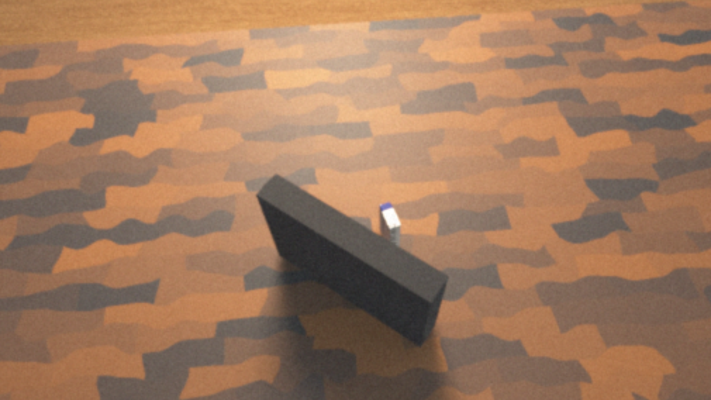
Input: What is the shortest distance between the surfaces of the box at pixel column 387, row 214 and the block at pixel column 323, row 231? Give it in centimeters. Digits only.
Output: 5
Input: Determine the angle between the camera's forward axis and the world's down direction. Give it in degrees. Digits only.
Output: 34
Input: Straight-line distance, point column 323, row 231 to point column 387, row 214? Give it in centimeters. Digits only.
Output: 11
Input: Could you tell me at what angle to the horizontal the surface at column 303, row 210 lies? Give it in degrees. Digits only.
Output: 0
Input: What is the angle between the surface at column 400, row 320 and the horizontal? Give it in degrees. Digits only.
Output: 90
